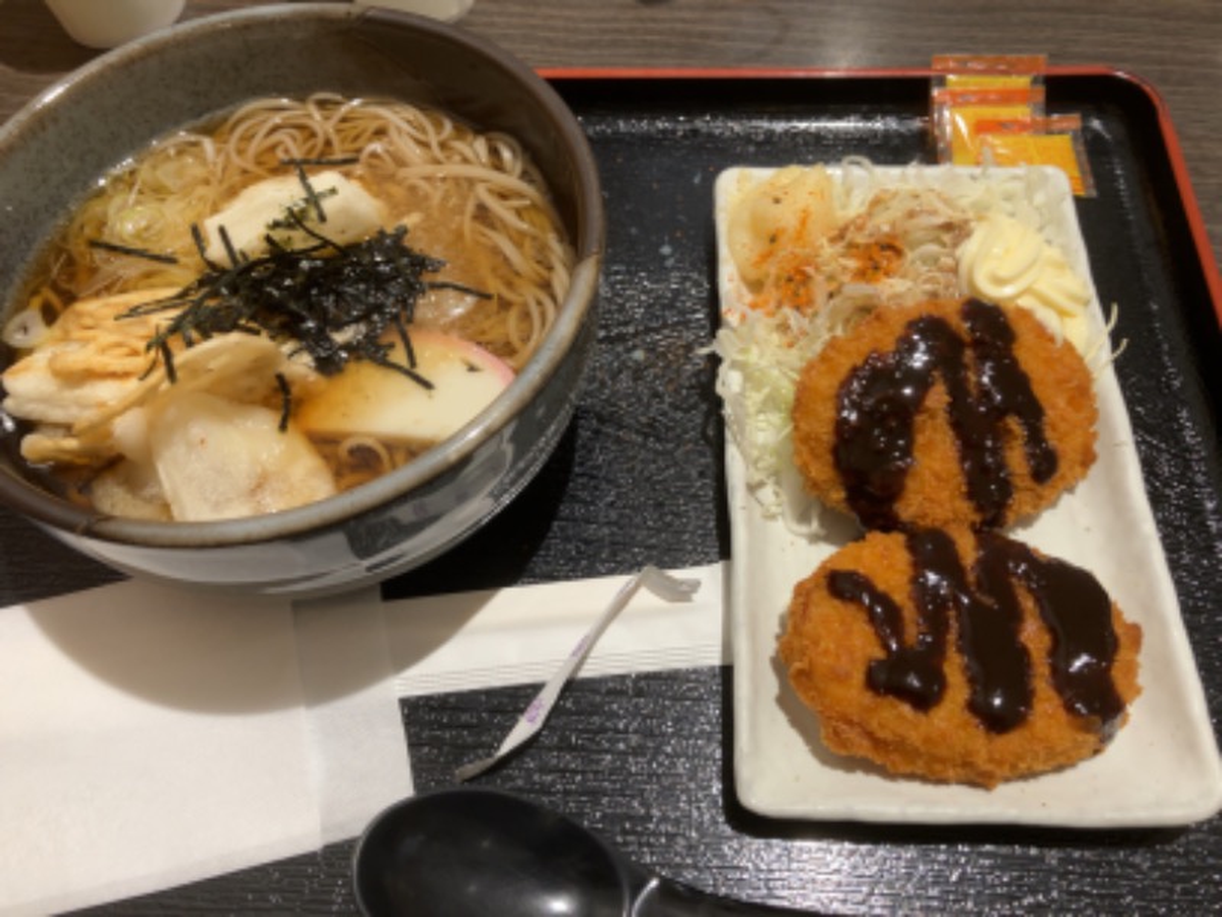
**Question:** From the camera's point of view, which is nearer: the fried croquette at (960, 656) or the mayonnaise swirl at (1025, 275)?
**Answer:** the fried croquette

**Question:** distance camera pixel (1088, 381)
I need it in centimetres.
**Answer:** 35.9 centimetres

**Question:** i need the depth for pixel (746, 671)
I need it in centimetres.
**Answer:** 31.8 centimetres

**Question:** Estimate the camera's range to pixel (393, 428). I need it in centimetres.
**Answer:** 31.5 centimetres

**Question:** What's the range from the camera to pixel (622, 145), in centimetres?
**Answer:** 42.3 centimetres

